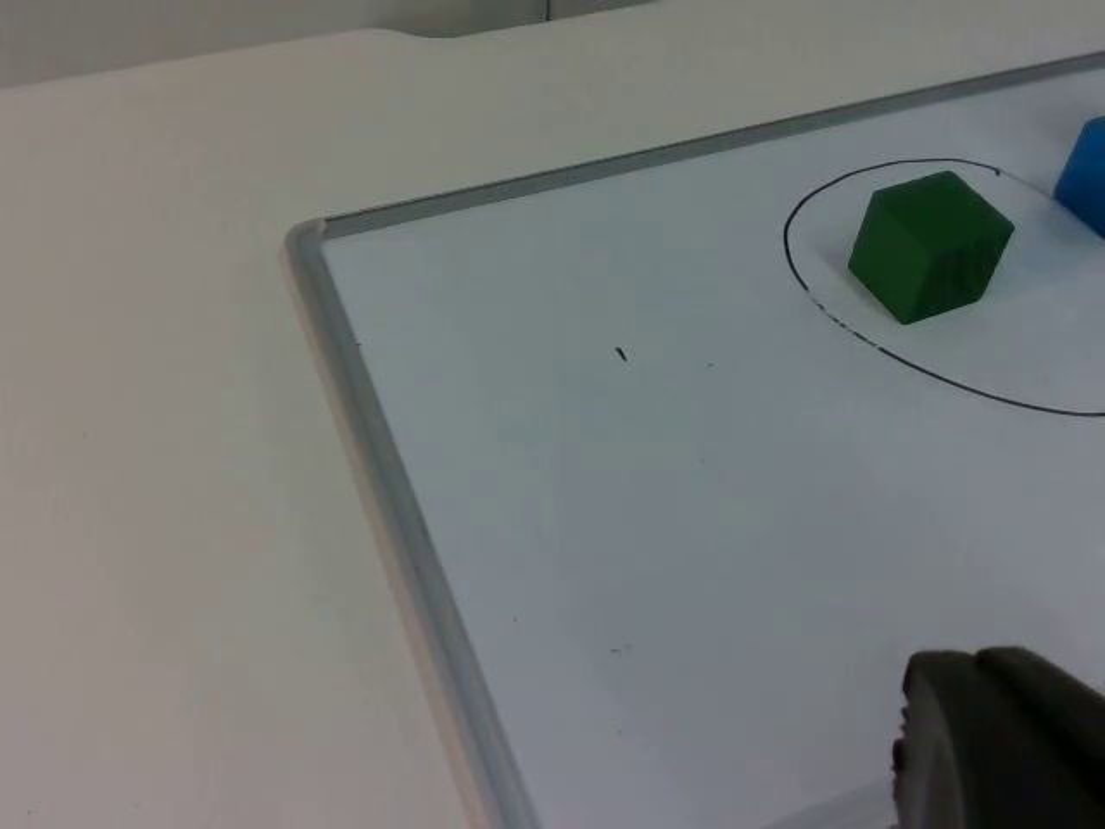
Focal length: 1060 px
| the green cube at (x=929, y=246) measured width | 3.0 inches. |
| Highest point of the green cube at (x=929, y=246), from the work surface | 2.1 inches. |
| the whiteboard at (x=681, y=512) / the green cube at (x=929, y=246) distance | 7.1 inches. |
